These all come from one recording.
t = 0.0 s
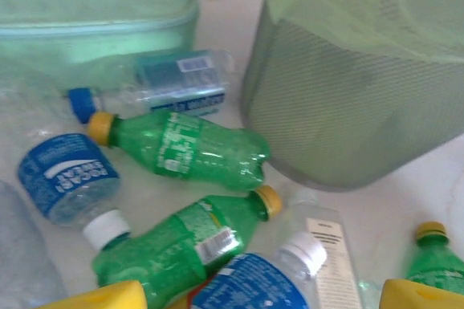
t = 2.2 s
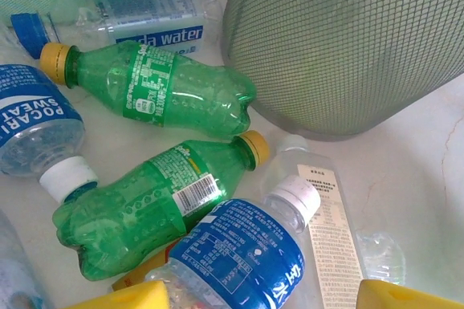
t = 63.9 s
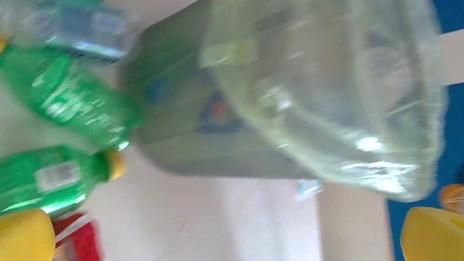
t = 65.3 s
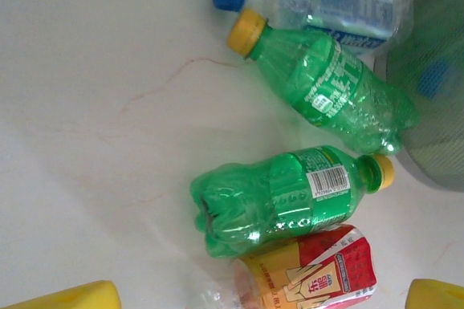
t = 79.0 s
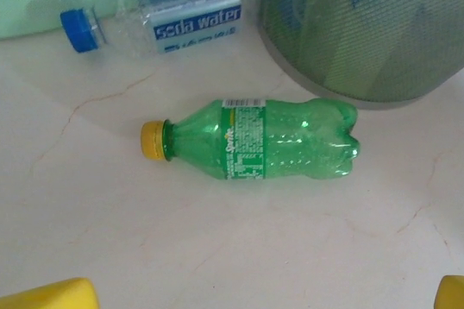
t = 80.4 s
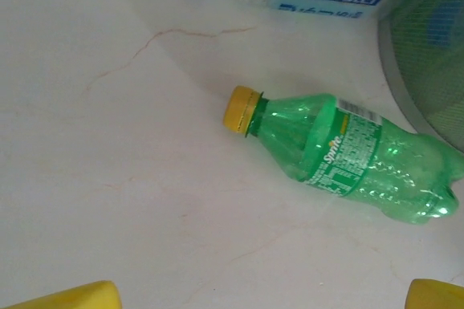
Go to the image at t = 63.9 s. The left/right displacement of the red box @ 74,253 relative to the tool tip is 121 millimetres left.
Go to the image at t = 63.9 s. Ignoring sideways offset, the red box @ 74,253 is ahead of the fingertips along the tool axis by 128 millimetres.
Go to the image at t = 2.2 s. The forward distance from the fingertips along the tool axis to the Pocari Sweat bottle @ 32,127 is 119 millimetres.
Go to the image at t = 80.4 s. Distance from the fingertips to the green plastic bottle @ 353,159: 119 millimetres.
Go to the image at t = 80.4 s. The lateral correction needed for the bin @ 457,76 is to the right.
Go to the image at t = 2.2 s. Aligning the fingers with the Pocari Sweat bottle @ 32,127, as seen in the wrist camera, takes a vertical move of 17 millimetres up.
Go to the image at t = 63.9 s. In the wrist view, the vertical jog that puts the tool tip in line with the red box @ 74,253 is 164 millimetres down.
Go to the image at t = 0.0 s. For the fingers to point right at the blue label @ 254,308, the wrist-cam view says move down.
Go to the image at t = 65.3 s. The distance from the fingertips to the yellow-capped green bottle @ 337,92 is 168 millimetres.
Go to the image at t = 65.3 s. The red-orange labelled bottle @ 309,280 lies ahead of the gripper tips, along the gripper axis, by 87 millimetres.
